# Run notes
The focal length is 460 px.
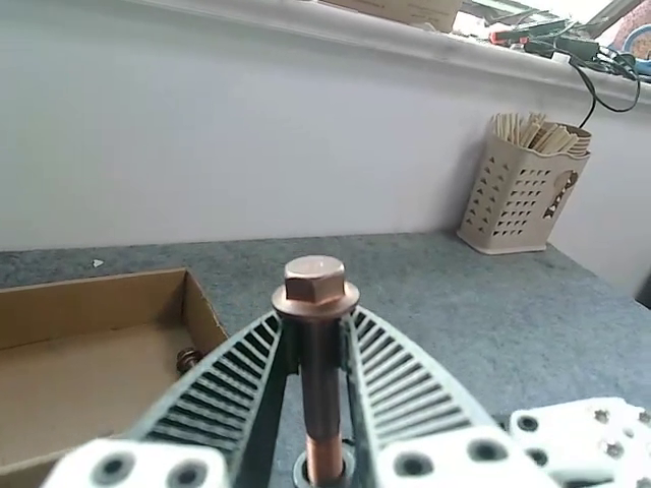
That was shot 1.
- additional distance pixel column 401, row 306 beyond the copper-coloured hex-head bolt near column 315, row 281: 15 inches
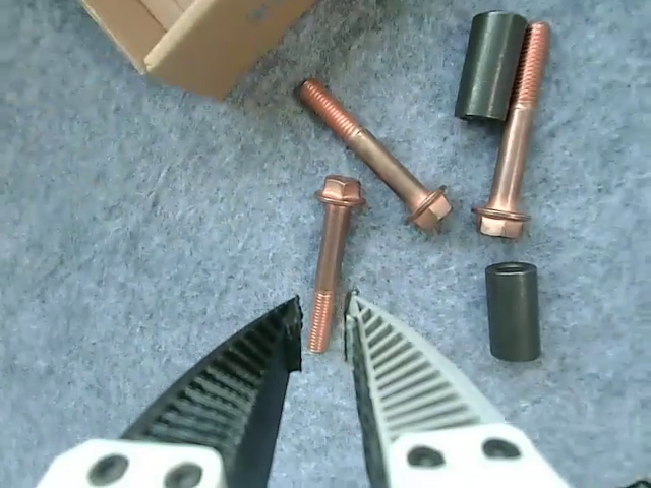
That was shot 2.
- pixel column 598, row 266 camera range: 7 inches
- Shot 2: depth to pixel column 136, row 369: 9 inches
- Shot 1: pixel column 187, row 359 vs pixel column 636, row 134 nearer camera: Pixel column 187, row 359
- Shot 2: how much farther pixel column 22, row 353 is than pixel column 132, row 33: 3 inches
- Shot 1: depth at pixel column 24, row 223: 17 inches
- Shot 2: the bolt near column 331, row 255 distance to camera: 7 inches
